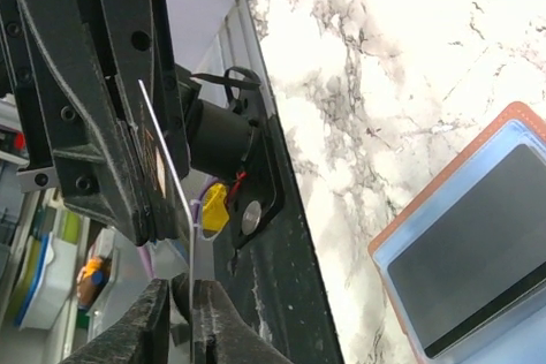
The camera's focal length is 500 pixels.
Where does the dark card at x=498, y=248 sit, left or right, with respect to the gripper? Right, no doubt.
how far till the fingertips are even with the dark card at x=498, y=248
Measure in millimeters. The dark card at x=498, y=248: 39 millimeters.
